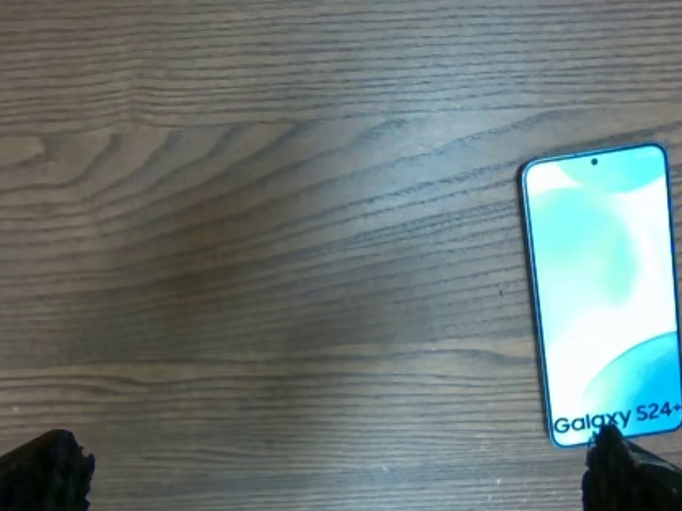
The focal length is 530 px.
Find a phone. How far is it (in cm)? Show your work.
Pixel: (596, 193)
Edges: (532, 303), (675, 287)
Span in the image = √((675 - 532)² + (303 - 287)²) = 144 px
True span ≈ 7.6 cm
Distance from the camera = focal length · true span / span in the image = 530 · 7.6 / 144 = 28.0 cm
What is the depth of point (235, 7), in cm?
26.5
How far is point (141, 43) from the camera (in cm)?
26.7
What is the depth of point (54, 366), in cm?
28.9
